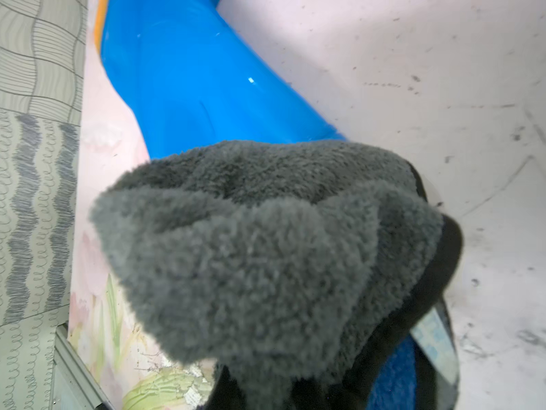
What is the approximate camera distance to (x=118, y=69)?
0.734 ft

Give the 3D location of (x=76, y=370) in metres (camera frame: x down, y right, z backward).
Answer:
(0.286, -0.366, -0.406)

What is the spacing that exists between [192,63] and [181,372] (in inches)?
11.91

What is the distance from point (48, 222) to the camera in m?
0.411

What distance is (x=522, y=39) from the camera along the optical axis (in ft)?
0.412

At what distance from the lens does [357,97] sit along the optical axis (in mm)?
163

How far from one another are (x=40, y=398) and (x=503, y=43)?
0.843 metres

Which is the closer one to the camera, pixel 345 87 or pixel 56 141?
pixel 345 87

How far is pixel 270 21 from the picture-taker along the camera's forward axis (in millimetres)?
193

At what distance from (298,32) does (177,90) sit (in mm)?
110

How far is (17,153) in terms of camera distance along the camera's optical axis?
1.182ft

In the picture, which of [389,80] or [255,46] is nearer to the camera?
[389,80]

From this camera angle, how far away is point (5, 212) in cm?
36.0

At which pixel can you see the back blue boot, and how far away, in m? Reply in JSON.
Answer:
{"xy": [190, 89], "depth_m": 0.193}

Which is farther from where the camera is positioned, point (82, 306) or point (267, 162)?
point (82, 306)

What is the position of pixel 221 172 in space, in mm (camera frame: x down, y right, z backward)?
(-10, -18, -78)

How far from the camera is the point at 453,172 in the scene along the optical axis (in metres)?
0.139

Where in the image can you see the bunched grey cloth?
[272, 241]

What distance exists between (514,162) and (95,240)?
48.8cm
